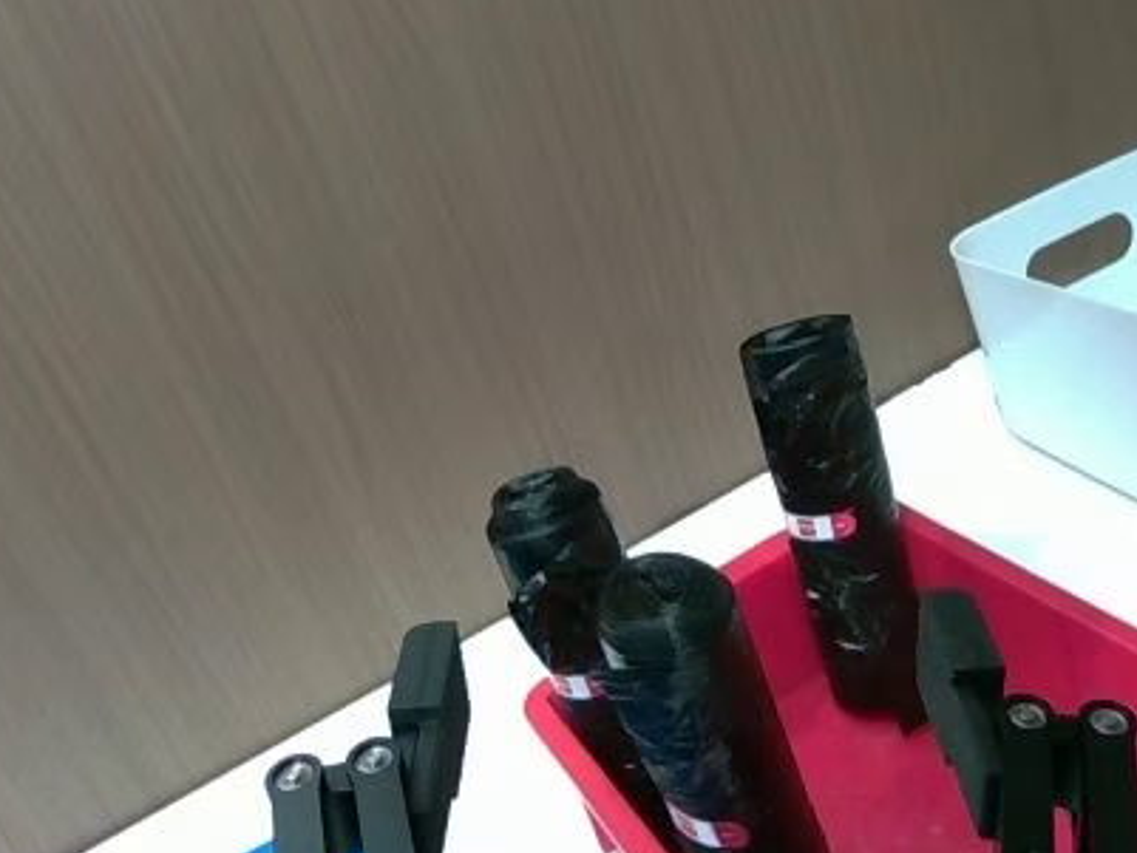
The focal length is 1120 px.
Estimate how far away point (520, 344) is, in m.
0.58
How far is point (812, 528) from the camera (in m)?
0.43
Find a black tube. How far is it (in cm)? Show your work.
Location: (687, 681)
Edges: (638, 746), (769, 699)
Apparent size = √((769 − 638)² + (746 − 699)²) = 139 px
Actual size ≈ 3.9 cm
Depth = focal length × actual size / apparent size = 1120 × 3.9 / 139 = 31.4 cm
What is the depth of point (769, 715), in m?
0.32
